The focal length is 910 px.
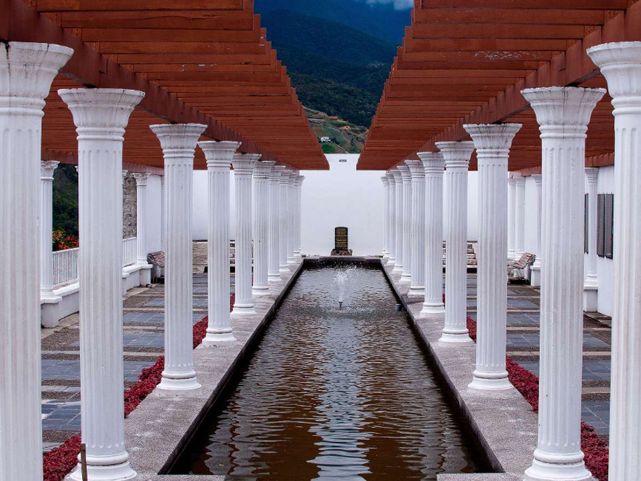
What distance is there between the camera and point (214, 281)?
13391mm

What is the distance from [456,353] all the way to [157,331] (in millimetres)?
5860

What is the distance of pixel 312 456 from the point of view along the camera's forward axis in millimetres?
8705

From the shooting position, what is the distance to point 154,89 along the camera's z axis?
28.7 ft

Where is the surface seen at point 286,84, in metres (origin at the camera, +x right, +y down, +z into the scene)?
(-0.34, -1.57, 9.15)

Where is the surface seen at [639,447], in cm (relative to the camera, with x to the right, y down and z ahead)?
(188, 122, 535)

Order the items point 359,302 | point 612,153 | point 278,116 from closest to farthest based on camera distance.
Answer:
1. point 278,116
2. point 612,153
3. point 359,302

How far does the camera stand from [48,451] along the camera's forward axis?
835 cm

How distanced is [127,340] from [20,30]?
10.6 metres

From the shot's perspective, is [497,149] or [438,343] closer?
[497,149]

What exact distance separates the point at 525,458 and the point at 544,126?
2857 millimetres

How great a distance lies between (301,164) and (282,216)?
1839mm

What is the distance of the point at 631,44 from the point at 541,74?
2.45 metres

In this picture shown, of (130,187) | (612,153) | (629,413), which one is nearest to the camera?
(629,413)

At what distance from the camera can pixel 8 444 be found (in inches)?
211

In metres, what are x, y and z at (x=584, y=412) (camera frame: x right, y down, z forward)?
(2.90, 1.89, 10.01)

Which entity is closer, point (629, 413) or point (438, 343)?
point (629, 413)

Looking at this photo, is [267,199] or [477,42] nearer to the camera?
[477,42]

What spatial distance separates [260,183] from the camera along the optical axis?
2071 cm

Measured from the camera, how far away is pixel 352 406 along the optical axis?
1067 cm

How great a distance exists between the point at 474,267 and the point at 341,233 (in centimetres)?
825

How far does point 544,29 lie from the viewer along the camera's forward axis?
6.05 metres

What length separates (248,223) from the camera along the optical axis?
17.1m
